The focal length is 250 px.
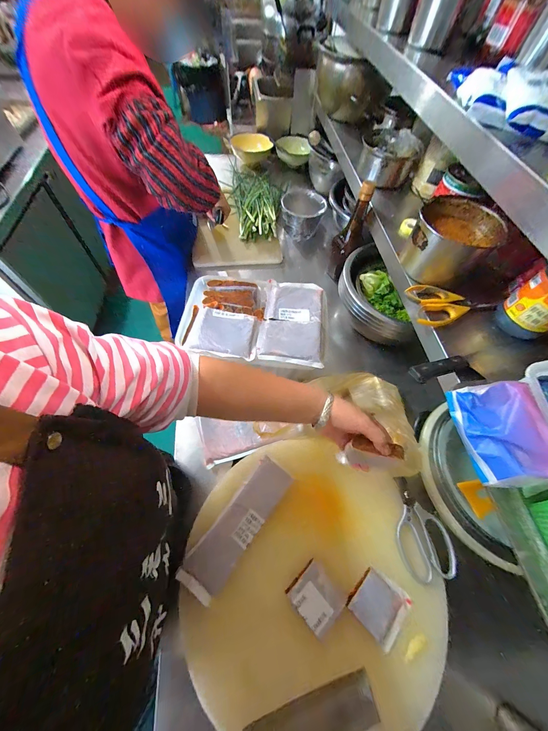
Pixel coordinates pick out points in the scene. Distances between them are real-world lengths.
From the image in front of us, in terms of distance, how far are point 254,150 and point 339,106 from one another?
37.4cm

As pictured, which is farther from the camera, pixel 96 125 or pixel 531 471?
pixel 96 125

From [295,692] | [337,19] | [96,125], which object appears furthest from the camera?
[337,19]

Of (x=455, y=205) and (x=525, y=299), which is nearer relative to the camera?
(x=525, y=299)

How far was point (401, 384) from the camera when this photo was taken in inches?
25.81

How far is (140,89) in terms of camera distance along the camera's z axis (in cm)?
41.4

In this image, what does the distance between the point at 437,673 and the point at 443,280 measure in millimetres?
642

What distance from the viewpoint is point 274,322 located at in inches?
23.08

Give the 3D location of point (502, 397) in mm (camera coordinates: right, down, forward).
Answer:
(291, 41, 325)

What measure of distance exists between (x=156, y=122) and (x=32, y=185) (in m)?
1.431

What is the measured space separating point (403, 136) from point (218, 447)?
3.064ft

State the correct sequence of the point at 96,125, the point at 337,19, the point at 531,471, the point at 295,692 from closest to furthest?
the point at 531,471 < the point at 295,692 < the point at 96,125 < the point at 337,19

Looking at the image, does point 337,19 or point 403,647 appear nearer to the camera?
point 403,647

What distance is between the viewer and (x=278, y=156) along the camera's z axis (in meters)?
1.218

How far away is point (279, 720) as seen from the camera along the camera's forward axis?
0.312m

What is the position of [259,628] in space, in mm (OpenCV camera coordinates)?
(-23, 412, 399)

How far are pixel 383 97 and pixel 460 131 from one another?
1.332 feet

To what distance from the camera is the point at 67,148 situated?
21.29 inches

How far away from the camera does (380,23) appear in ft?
1.983

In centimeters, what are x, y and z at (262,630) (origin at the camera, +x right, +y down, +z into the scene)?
(-1.8, 41.4, 39.7)

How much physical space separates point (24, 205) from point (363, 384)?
74.37 inches

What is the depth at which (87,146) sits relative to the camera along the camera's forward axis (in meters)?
0.530

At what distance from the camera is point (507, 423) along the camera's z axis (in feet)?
1.021
